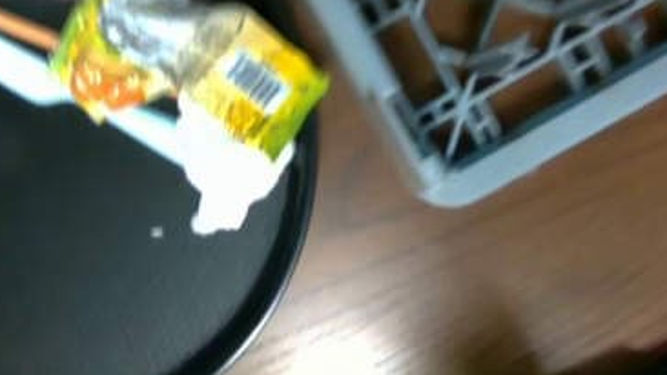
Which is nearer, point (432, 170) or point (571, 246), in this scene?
point (432, 170)

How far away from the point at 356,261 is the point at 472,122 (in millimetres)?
105

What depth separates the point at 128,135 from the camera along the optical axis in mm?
338

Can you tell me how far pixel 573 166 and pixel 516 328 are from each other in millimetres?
103

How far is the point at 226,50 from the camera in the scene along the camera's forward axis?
0.30 metres

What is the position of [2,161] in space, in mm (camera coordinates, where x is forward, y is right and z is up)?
(341, -189, 15)

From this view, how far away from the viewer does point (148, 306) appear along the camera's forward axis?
0.35m

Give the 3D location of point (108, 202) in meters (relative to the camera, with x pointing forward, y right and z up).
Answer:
(0.344, -0.130, -0.009)

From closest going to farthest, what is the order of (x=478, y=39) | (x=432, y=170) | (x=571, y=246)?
(x=432, y=170) < (x=478, y=39) < (x=571, y=246)

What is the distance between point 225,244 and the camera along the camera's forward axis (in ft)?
1.13

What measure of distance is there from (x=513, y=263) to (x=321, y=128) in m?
0.14

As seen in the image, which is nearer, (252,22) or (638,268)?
(252,22)

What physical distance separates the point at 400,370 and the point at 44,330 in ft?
0.71

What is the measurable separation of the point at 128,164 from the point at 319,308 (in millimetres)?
139

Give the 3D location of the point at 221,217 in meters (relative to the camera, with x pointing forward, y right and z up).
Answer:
(0.333, -0.062, -0.017)

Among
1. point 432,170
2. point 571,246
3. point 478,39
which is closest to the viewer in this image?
point 432,170

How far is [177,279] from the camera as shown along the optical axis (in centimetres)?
34.9

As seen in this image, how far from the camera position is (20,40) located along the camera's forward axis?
0.33 meters

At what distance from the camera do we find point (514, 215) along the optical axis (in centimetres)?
34.6

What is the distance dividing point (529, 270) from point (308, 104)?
16.4 cm

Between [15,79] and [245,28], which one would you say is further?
[15,79]

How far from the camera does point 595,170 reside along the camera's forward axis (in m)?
0.34

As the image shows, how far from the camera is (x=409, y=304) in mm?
354
